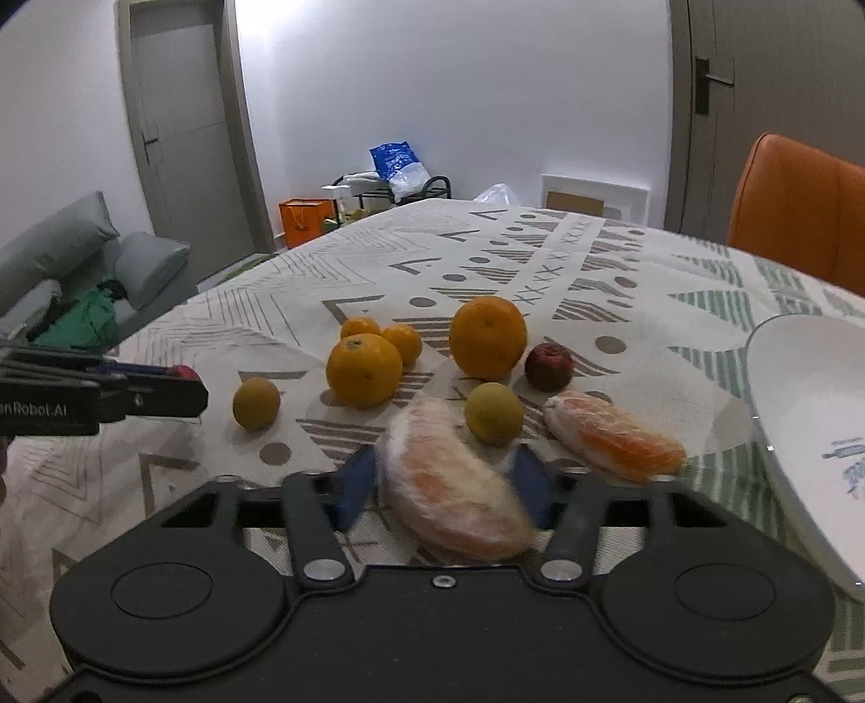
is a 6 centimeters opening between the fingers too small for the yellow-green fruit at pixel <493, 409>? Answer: No
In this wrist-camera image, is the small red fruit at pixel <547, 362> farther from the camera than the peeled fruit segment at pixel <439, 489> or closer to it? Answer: Farther
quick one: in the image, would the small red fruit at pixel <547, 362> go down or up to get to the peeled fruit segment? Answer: Down
